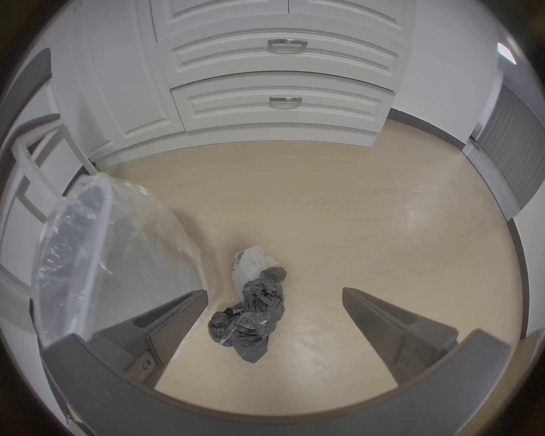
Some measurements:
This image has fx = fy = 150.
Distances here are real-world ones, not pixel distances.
- Report the point-to-point distance between the spot at pixel (238,152) and the spot at pixel (324,101). Round it.
- ~36 cm
- Taking 80 cm as the threshold, is the spot at pixel (196,122) beyond it from the camera? Answer yes or no.
- no
- As seen in the photo, which lies farther from the camera: the spot at pixel (356,251) or the spot at pixel (188,103)?
- the spot at pixel (188,103)
- Does the spot at pixel (238,152) lie beyond 100 cm of the camera? Answer yes or no.
- no
- In the actual world, the spot at pixel (356,251) is how far from the spot at pixel (196,122)? Round it.
- ~69 cm
